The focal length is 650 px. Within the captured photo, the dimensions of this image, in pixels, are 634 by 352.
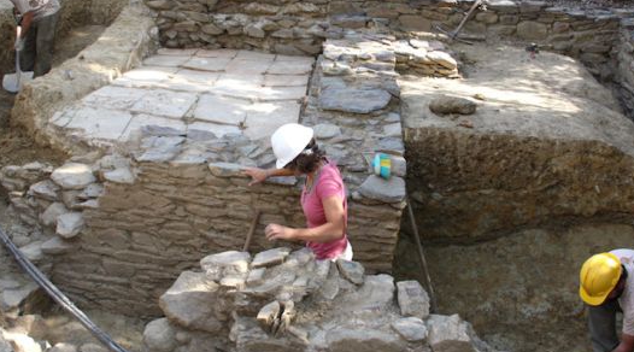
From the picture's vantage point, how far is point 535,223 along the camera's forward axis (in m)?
5.84

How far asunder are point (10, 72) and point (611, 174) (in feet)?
20.3

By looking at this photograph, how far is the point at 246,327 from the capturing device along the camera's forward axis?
10.8 feet

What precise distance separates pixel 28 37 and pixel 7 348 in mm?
4763

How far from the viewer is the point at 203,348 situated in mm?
3868

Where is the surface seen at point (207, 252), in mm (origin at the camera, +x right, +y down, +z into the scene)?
(-809, 567, 4775)

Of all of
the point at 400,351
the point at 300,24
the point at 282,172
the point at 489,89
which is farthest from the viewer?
the point at 300,24

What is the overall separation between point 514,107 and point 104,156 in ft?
11.9

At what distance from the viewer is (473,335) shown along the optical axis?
3690 mm

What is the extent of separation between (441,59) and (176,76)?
2769 mm

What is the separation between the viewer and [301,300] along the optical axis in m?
3.40

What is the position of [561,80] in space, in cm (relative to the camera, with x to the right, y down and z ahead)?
(254, -100, 682)

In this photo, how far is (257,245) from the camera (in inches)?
182

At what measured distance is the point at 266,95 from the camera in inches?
252

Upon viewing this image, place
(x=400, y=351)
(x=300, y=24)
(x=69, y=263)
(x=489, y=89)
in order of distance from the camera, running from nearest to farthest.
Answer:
(x=400, y=351) < (x=69, y=263) < (x=489, y=89) < (x=300, y=24)

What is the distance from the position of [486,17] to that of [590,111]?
2161 millimetres

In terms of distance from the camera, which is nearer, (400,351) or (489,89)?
(400,351)

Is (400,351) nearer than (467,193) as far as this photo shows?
Yes

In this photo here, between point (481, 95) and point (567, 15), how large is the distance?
227cm

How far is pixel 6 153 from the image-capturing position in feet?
19.3

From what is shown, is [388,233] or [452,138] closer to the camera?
[388,233]

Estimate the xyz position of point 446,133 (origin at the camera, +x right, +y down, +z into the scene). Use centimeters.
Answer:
(108, -36, 547)

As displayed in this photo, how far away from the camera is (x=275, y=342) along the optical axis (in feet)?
10.5
